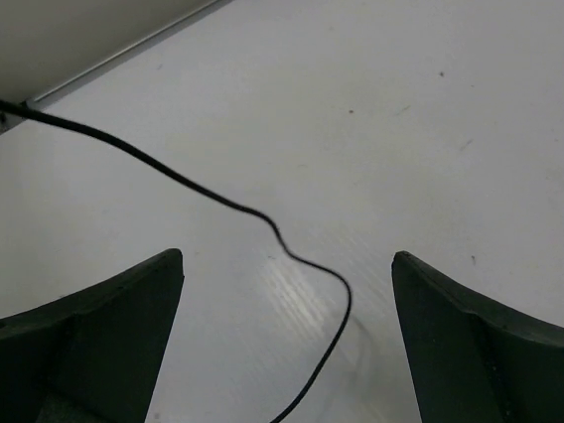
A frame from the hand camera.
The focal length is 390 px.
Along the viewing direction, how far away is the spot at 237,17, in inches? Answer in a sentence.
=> Seen from the camera, the spot at 237,17 lies at a depth of 19.1 in.
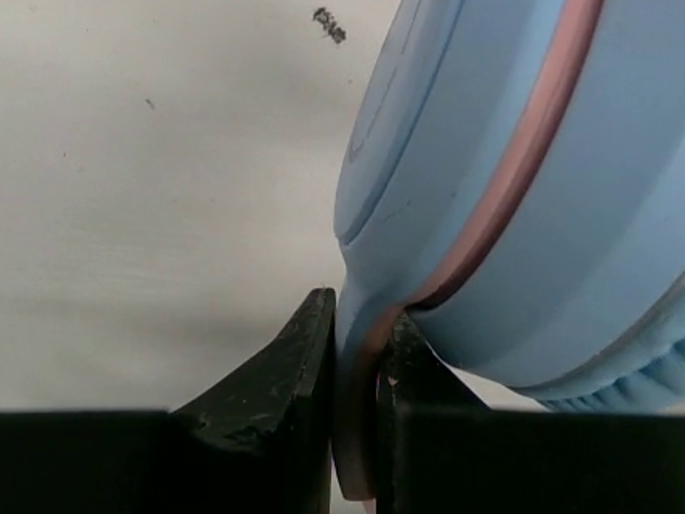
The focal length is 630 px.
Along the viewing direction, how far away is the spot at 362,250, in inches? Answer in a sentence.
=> Seen from the camera, the spot at 362,250 lies at a depth of 4.6 in.
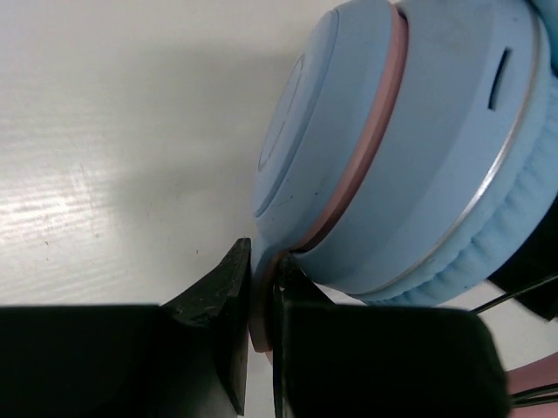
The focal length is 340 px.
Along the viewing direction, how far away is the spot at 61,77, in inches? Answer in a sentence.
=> Seen from the camera, the spot at 61,77 lies at a depth of 6.3 in.
